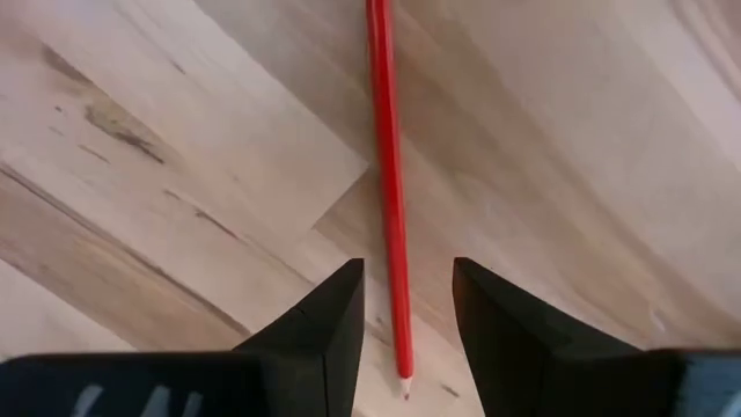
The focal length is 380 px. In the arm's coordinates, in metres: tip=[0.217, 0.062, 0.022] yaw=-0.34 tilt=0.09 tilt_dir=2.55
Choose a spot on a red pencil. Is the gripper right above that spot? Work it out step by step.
Red pencil: pixel (388, 162)
Where the gripper would land: (414, 231)
Error right in the picture ≈ -0.009 m
Error up in the picture ≈ 0.026 m
Picture right, in the arm's axes = (cos(yaw), sin(yaw)) = (cos(-0.34), sin(-0.34)) = (0.943, -0.333)
Picture up, in the arm's axes = (-sin(yaw), cos(yaw)) = (0.333, 0.943)
Move = error right × picture right + error up × picture up = -0.009 × (0.943, -0.333) + 0.026 × (0.333, 0.943) = (0.000, 0.028) m
Goal = tip + move = (0.217, 0.062) + (0.000, 0.028) = (0.217, 0.090) m
Distance to move = √(0.000² + 0.028²) = 0.028 m
Lined up (within 0.02 m)? 0.028 ≥ 0.02, so no
